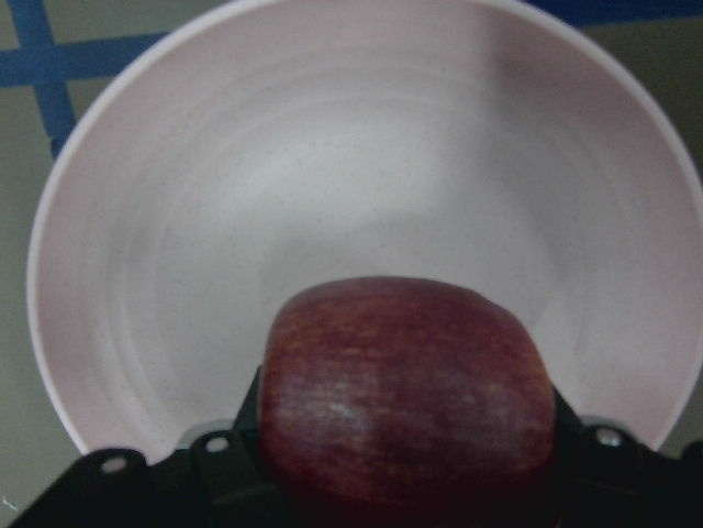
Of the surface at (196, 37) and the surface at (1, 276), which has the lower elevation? surface at (1, 276)
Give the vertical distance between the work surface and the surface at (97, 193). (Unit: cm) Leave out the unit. 2.0
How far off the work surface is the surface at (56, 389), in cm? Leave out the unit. 2.7
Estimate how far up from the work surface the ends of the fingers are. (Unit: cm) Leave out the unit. 1.6
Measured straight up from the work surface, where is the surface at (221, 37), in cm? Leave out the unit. 2.2
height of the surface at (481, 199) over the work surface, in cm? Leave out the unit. 0.0
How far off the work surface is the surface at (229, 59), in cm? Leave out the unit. 1.8
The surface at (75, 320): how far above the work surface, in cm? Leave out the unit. 1.9
